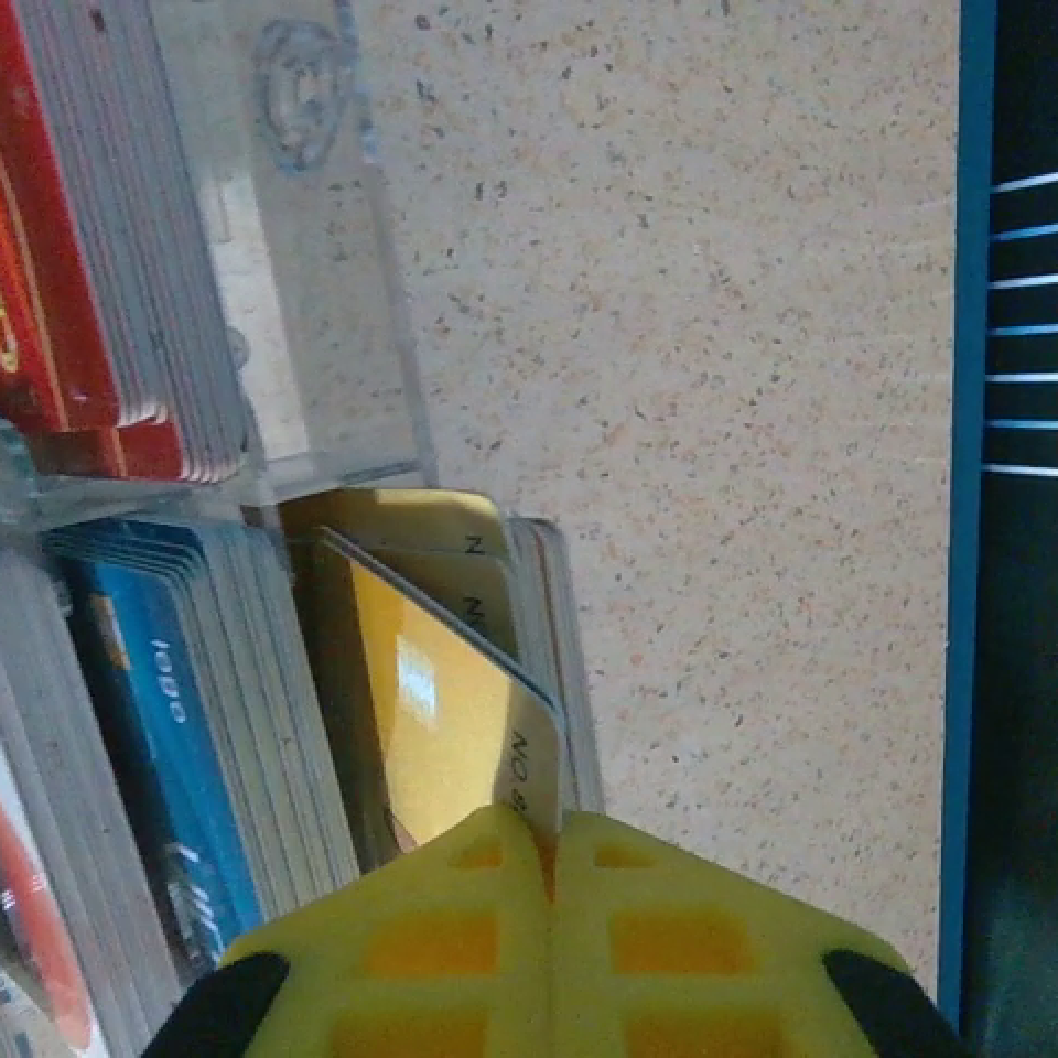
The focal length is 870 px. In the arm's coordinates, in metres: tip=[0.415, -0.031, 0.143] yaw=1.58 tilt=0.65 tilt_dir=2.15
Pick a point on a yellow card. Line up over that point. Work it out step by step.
Yellow card: pixel (463, 737)
Spot straight below the gripper: (253, 631)
Error right in the picture ≈ -0.005 m, ignoring height (the point only appears right of the landing spot because of the viewpoint)
Error up in the picture ≈ 0.011 m, ignoring height (the point only appears below the landing spot because of the viewpoint)
Picture right, in the arm's axes = (cos(yaw), sin(yaw)) = (cos(1.58), sin(1.58)) = (-0.009, 1.000)
Picture up, in the arm's axes = (-sin(yaw), cos(yaw)) = (-1.000, -0.009)
Move = error right · picture right + error up · picture up = -0.005 · (-0.009, 1.000) + 0.011 · (-1.000, -0.009) = (-0.011, -0.005) m
Goal = tip + move = (0.415, -0.031) + (-0.011, -0.005) = (0.404, -0.036) m
Distance to move = √((-0.011)² + (-0.005)²) = 0.012 m
Lined up already (within 0.02 m)? 0.012 < 0.02, so yes
